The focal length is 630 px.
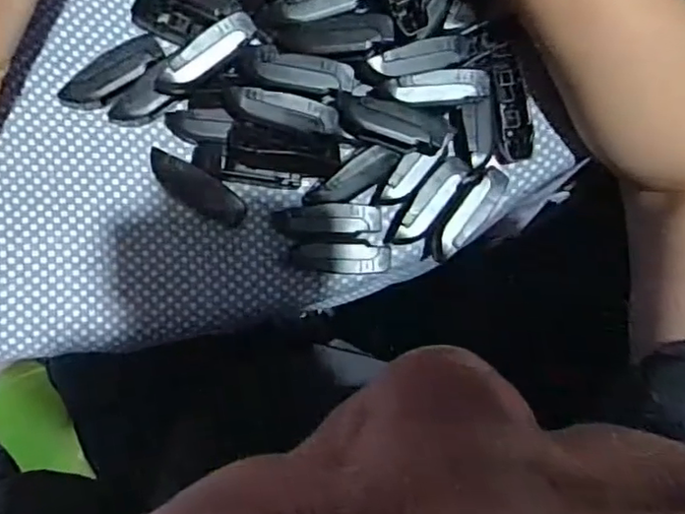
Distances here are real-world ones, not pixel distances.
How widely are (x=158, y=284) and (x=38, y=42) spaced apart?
139 mm

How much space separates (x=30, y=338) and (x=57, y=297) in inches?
0.97

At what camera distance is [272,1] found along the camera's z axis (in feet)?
1.001

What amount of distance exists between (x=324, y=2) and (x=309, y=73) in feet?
0.115

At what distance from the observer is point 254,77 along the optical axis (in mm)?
318

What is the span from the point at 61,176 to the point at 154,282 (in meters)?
0.072

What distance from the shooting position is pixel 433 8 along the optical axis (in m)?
0.327

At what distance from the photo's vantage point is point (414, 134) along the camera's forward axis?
0.311 metres

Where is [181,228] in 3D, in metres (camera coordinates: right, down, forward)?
(-0.084, -0.015, 0.330)

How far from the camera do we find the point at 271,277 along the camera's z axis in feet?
1.089

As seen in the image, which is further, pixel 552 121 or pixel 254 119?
pixel 552 121

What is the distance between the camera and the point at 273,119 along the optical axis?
0.305m

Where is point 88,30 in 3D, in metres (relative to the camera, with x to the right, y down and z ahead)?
(-0.133, -0.118, 0.331)

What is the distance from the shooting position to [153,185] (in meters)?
0.330

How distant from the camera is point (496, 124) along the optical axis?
0.330m

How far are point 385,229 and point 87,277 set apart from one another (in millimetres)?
157

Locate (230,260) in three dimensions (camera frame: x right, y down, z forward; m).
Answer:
(-0.058, 0.002, 0.331)

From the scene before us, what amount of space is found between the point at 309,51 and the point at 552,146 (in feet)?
0.465

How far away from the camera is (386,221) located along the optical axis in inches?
13.41
